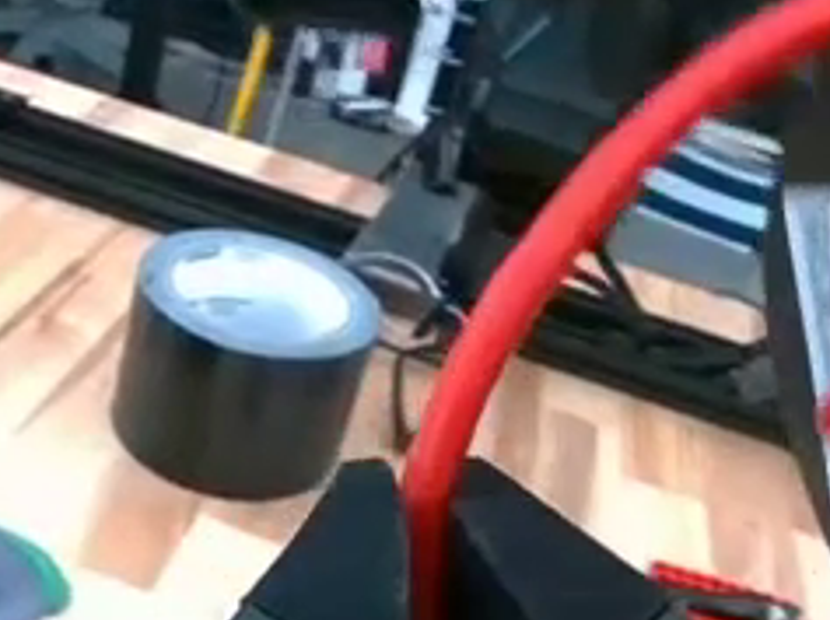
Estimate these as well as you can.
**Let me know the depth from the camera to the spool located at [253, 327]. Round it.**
46 cm

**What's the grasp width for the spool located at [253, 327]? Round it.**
10 cm

